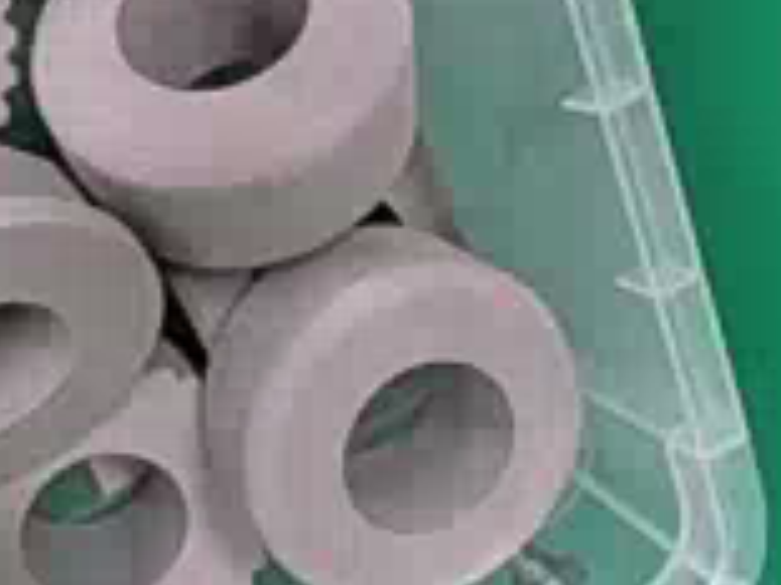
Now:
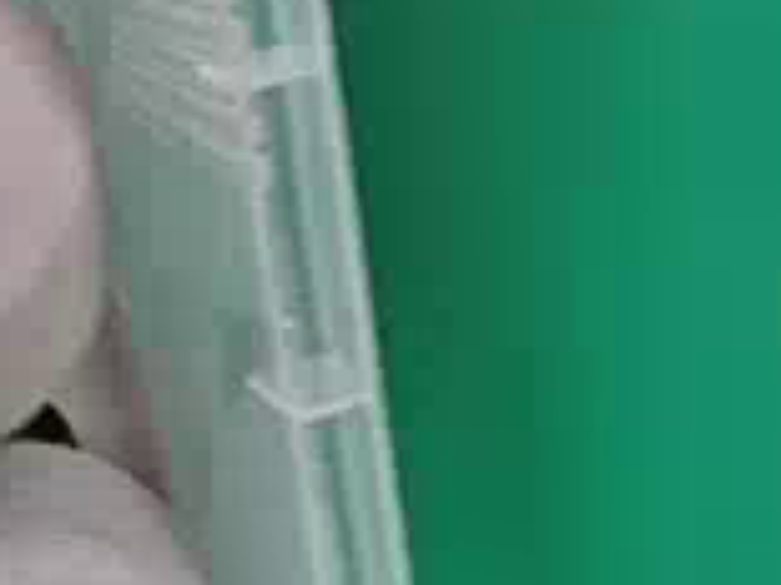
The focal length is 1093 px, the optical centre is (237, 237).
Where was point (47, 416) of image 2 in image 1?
[382, 210]
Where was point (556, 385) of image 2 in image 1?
[734, 166]
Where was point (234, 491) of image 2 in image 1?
[544, 210]
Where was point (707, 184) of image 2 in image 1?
out of view
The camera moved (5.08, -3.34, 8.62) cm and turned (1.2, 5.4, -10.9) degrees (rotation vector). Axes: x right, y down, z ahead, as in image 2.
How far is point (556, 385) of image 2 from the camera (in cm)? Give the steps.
Match in image 1: (734, 166)
Lens distortion: small
Without the rotation = (734, 166) rotated by (-1.2, -5.4, 10.9) degrees = (617, 273)
Disparity in y = 273 - 385 = -112 px
Pixels from centre = 273 - 237 = 36 px
Depth = (focal length * move down - pixels from centre * move ahead) / disparity = (1093 * (-3.34) - 36 * 8.62) / (-112) = (-3650.62 - 310.32) / (-112) = -3960.94 / (-112) = 35.4 cm
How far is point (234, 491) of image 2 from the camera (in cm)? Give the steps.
Match in image 1: (544, 210)
Lens distortion: small
Without the rotation = (544, 210) rotated by (-1.2, -5.4, 10.9) degrees = (433, 281)
Disparity in y = 281 - 491 = -210 px
Pixels from centre = 281 - 237 = 44 px
Depth = (focal length * move down - pixels from centre * move ahead) / disparity = (1093 * (-3.34) - 44 * 8.62) / (-210) = (-3650.62 - 379.28) / (-210) = -4029.9 / (-210) = 19.2 cm
